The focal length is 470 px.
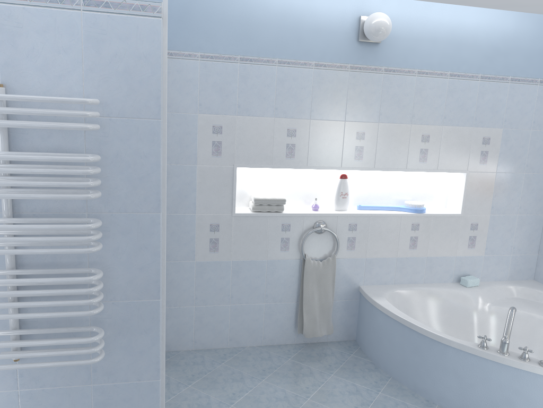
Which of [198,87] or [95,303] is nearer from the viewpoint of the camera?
[95,303]

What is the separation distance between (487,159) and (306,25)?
1.71 m

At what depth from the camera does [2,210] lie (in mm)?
1566

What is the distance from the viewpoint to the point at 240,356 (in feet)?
10.9

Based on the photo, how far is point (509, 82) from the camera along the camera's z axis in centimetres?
348

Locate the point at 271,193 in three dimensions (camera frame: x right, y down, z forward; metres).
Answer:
(0.00, -0.08, 3.47)

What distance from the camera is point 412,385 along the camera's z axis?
301 cm

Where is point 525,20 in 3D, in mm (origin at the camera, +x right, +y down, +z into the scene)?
(1841, -1329, 3412)

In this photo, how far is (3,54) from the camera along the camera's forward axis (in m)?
1.49

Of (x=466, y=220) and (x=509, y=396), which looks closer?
(x=509, y=396)

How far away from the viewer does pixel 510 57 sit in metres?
3.45

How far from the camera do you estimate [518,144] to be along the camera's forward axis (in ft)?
11.8

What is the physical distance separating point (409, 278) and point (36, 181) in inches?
114

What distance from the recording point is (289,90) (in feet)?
10.3

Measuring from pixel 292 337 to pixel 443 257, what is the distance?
4.36 ft

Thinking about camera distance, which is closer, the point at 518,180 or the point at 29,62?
the point at 29,62

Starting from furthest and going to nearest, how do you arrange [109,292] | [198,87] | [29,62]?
[198,87]
[109,292]
[29,62]

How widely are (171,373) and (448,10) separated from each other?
310cm

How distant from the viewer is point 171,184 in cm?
311

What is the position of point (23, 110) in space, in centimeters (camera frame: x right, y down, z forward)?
(-75, -28, 141)

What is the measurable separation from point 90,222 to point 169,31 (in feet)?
5.68

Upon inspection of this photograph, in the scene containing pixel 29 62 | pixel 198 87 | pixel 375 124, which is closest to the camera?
pixel 29 62

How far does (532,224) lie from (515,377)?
1.62 metres
